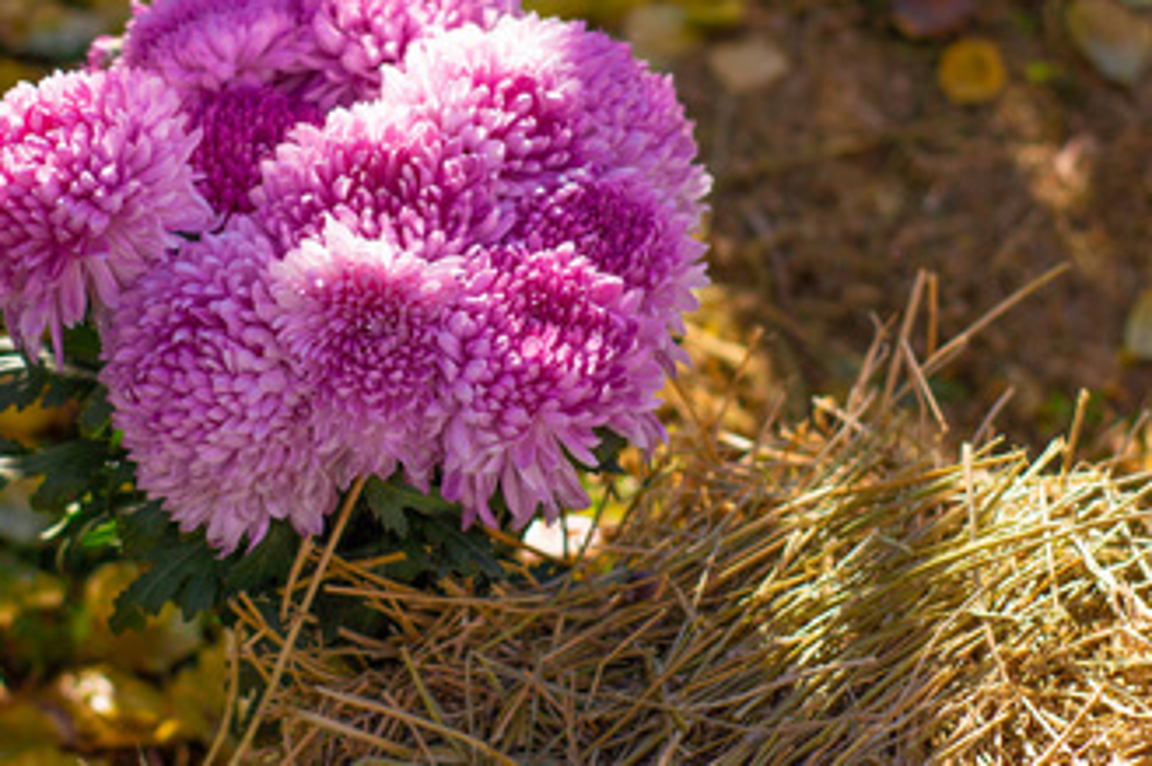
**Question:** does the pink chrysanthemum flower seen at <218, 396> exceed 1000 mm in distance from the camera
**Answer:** no

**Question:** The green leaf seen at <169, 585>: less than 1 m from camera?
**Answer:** yes

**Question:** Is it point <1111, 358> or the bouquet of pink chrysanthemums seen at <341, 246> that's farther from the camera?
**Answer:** point <1111, 358>

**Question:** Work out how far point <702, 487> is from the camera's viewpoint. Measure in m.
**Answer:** 0.817 m

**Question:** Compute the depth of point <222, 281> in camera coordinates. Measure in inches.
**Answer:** 25.9 in

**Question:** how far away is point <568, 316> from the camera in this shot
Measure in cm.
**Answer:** 65.5 cm

